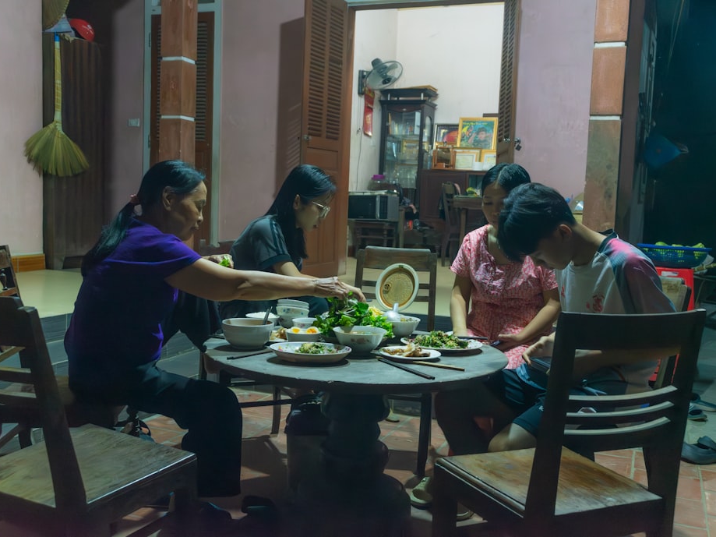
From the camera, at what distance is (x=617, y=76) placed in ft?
13.1

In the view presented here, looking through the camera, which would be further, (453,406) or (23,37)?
(23,37)

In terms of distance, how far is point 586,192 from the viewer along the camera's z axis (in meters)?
4.07

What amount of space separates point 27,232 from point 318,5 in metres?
3.64

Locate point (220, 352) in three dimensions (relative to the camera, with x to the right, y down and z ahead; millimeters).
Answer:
(-398, 243, 1872)

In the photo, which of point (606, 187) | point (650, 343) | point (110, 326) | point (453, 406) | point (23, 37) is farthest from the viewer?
point (23, 37)

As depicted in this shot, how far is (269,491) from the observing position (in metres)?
2.47

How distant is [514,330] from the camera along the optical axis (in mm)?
2576

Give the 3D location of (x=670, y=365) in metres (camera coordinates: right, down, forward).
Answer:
(1.16, 0.36, 2.38)

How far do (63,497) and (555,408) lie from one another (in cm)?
102

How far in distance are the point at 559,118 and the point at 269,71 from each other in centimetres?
302

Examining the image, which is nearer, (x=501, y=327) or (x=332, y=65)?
(x=501, y=327)

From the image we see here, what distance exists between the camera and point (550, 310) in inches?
97.7

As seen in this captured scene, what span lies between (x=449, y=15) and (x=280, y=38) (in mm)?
5105

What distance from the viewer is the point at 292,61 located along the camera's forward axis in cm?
681

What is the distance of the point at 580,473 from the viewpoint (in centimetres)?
158

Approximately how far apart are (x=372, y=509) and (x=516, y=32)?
4682 mm

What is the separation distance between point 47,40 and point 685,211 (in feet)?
26.3

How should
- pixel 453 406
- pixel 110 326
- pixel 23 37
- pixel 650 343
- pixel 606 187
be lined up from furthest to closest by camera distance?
pixel 23 37 > pixel 606 187 > pixel 453 406 > pixel 110 326 > pixel 650 343

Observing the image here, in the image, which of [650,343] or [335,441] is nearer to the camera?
[650,343]

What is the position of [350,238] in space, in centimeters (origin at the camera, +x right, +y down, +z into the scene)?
(-11, -47, 999)

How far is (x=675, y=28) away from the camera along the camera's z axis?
7.75 metres

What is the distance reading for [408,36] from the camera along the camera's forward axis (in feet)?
37.0
